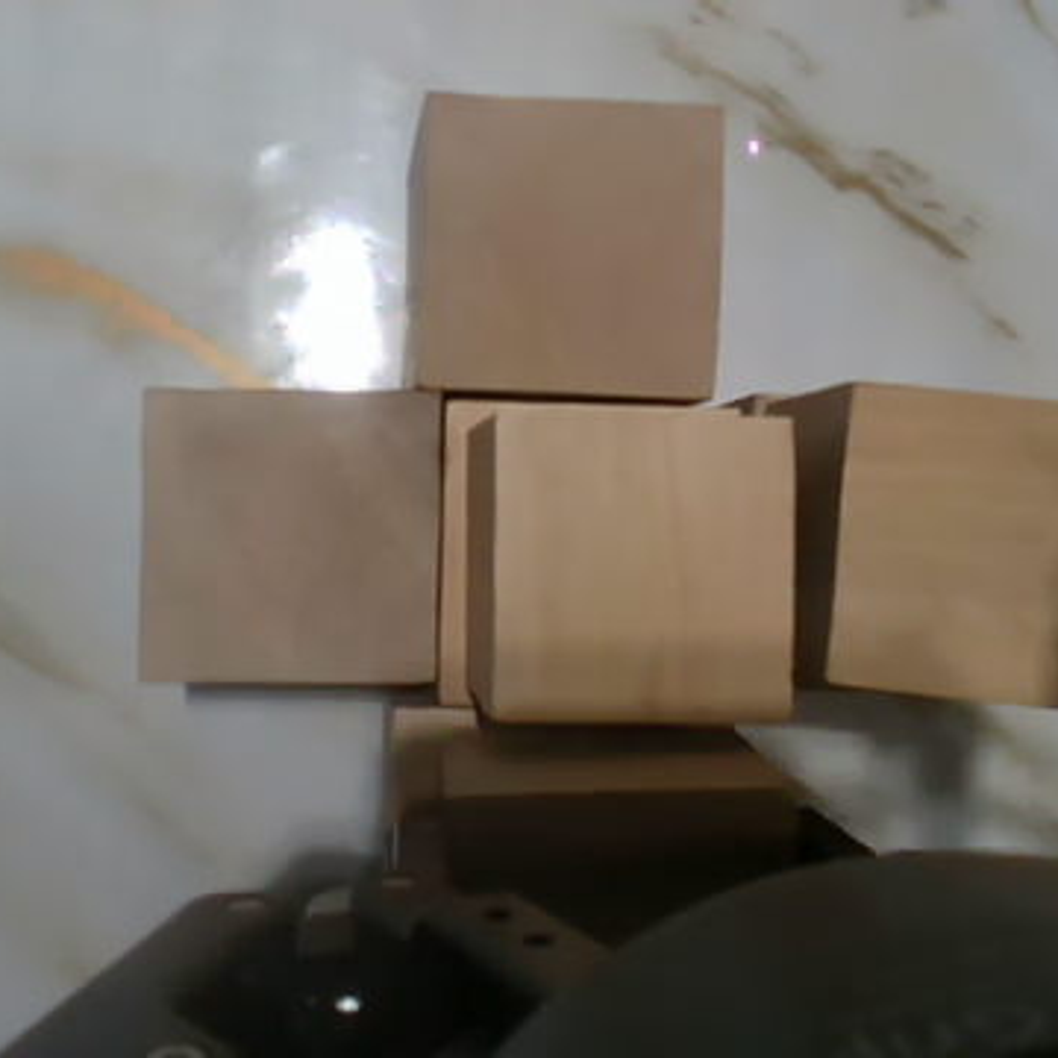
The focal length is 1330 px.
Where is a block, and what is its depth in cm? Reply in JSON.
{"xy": [565, 186], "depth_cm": 25.7}
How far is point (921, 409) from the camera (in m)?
0.211
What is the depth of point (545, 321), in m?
0.258
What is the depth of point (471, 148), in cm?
25.6
